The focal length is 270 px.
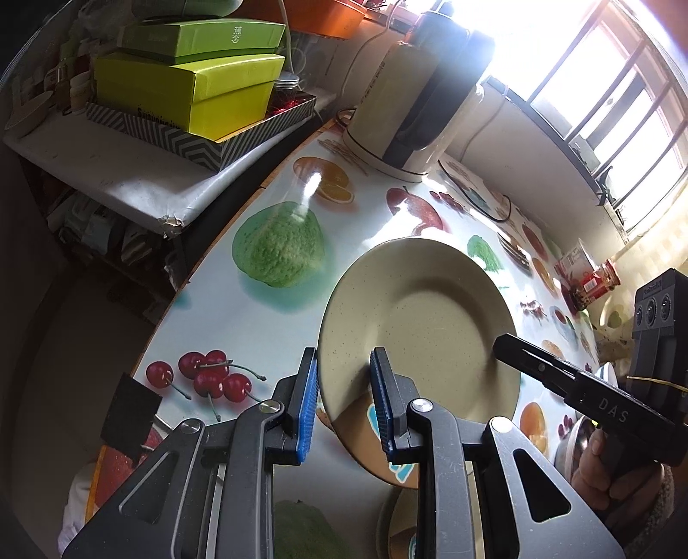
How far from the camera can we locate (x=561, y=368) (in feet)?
0.36

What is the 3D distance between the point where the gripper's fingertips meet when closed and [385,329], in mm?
26

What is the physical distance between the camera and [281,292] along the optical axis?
7.40 inches

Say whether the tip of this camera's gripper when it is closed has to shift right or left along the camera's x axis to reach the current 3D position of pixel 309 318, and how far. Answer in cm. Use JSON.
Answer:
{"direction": "left", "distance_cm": 2.3}

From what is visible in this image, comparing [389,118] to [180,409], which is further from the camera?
[389,118]

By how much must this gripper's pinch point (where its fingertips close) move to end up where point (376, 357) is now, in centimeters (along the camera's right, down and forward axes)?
(1.5, -0.5, -2.0)

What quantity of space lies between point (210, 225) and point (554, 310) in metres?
0.54

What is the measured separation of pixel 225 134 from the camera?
248 millimetres

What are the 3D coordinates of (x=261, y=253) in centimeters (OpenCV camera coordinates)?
(-6.2, -2.7, 19.6)

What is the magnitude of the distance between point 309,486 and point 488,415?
4.69 inches

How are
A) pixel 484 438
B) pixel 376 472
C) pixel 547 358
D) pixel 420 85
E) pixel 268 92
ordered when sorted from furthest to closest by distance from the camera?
pixel 268 92
pixel 420 85
pixel 547 358
pixel 376 472
pixel 484 438

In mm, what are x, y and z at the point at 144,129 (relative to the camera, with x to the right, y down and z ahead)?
(-225, -181, 195)

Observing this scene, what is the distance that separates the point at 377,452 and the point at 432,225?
0.27 metres

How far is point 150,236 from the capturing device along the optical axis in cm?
36.5

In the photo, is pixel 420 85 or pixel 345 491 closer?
pixel 345 491

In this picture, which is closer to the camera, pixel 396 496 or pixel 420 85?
pixel 396 496

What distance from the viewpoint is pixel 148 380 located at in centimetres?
12.3

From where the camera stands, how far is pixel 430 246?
0.516 ft

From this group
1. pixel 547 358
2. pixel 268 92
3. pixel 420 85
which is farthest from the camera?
pixel 268 92

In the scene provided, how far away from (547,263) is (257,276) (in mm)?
575

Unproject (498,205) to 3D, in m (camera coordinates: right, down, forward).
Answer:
(0.327, -0.174, 0.465)

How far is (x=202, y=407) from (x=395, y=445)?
120 mm

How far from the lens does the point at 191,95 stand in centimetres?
16.2

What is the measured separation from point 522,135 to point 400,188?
40.4cm

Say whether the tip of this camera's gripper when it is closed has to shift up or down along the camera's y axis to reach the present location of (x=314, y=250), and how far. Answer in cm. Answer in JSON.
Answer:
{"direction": "up", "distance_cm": 6.6}

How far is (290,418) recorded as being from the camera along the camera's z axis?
7.3cm

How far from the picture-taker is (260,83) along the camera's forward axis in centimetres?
23.4
